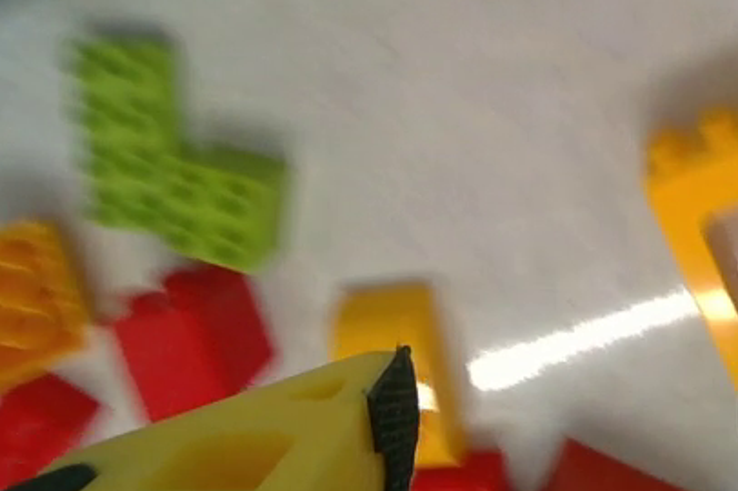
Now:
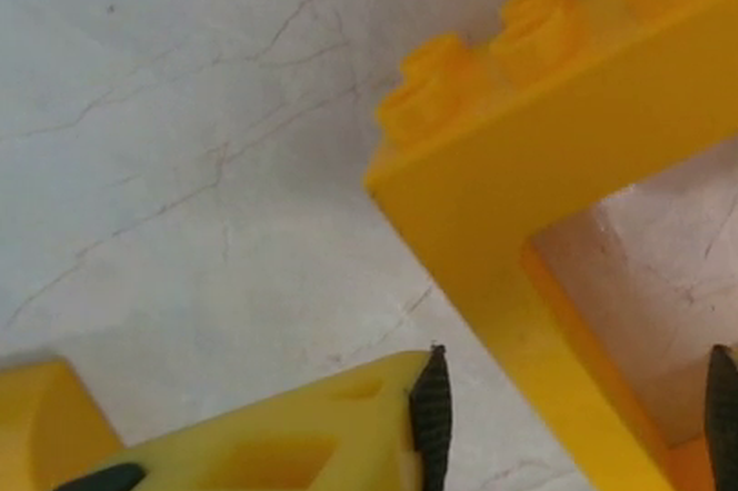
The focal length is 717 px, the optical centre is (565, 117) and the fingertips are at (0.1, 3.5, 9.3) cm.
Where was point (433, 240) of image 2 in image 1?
[670, 224]
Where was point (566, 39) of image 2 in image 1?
[733, 135]
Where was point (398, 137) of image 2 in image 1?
[654, 174]
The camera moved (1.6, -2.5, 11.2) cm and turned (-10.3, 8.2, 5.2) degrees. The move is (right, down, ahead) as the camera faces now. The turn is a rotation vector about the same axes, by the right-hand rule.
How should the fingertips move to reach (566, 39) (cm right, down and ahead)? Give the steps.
In image 1: (733, 135)
Lens distortion: small
Without the rotation = (733, 135) rotated by (10.3, -8.2, -5.2) degrees = (624, -4)
Shift in x = 624 - 566 = 58 px
Pixels from centre = 624 - 565 = 59 px
Depth = (focal length * move right - pixels from centre * move ahead) / shift = (717 * 1.6 - 59 * 11.2) / 58 = (1147.2 - 660.8) / 58 = 486.4 / 58 = 8.4 cm
Right of the camera = (x - centre x) * depth / focal length = (566 - 565) * 8.4 / 717 = 0.0 cm
Down from the camera = (y - centre y) * depth / focal length = (39 - 117) * 8.4 / 717 = -0.9 cm
Offset = (right, down, depth) - fingertips = (0.0, -0.9, 8.4) - (0.1, 3.5, 9.3) = (-0.1, -4.4, -0.9) cm
Would closing now pinch that exact spot? no
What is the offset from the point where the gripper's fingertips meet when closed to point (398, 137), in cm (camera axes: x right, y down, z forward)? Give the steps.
In image 1: (654, 174)
Lens distortion: small
Without the rotation = (654, 174) rotated by (10.3, -8.2, -5.2) degrees = (550, 41)
Shift in x = 550 - 398 = 152 px
Pixels from centre = 550 - 565 = -15 px
Depth = (focal length * move right - pixels from centre * move ahead) / shift = (717 * 1.6 - (-15) * 11.2) / 152 = (1147.2 - (-168)) / 152 = 1315.2 / 152 = 8.7 cm
Right of the camera = (x - centre x) * depth / focal length = (398 - 565) * 8.7 / 717 = -2.0 cm
Down from the camera = (y - centre y) * depth / focal length = (137 - 117) * 8.7 / 717 = 0.2 cm
Offset = (right, down, depth) - fingertips = (-2.0, 0.2, 8.7) - (0.1, 3.5, 9.3) = (-2.1, -3.3, -0.6) cm
Would closing now pinch that exact spot? no
